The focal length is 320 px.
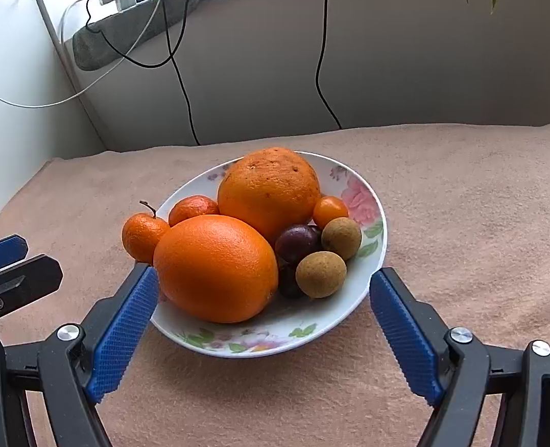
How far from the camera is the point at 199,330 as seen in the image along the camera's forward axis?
6.91 inches

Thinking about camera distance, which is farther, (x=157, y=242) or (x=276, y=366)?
(x=157, y=242)

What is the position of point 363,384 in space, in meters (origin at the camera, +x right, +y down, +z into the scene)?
(0.049, 0.090, 0.153)

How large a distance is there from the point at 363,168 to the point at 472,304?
0.519 ft

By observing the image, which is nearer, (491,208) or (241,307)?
(241,307)

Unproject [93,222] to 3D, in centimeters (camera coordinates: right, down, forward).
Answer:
(-20.3, 0.4, 31.1)

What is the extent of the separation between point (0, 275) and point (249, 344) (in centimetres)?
12.9

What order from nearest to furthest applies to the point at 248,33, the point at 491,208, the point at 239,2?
the point at 491,208, the point at 239,2, the point at 248,33

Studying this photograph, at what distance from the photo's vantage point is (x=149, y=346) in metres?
0.196

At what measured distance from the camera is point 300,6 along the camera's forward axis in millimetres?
340

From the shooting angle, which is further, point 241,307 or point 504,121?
point 504,121

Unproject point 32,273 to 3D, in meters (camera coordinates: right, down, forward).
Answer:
(-0.111, 0.027, 0.112)

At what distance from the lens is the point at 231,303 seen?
16.3 centimetres

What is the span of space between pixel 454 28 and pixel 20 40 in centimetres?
71.3

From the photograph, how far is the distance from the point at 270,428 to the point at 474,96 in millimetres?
480

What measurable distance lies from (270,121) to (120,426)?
0.444 m

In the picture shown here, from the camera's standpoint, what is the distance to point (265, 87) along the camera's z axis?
435mm

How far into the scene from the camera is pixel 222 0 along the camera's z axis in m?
0.348

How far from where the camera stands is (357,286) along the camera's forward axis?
0.170 metres

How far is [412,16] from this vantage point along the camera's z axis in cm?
31.9

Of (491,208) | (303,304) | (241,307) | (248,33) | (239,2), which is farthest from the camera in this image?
(248,33)

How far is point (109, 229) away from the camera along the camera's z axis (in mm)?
297

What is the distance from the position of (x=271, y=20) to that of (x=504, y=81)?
361mm
